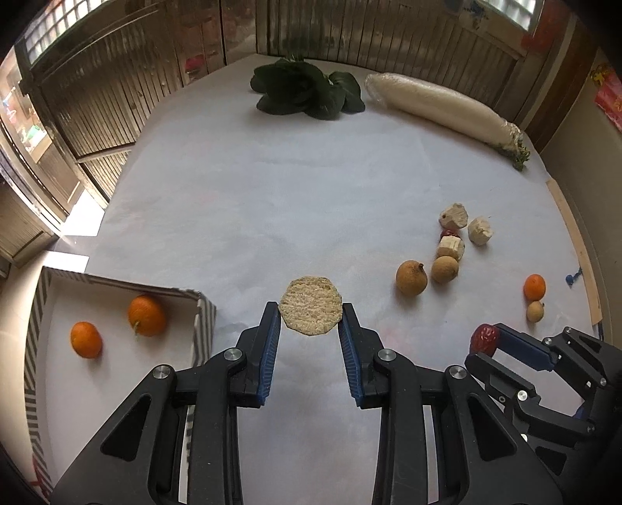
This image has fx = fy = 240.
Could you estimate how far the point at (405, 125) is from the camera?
It's 305 millimeters away.
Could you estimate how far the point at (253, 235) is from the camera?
It's 207 millimeters away.
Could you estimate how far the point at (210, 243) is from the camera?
It's 201 millimeters away.
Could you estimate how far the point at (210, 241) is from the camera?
It's 202 millimeters away.
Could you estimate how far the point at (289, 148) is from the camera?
It's 261 millimeters away.
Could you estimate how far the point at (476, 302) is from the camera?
It's 188 millimeters away.
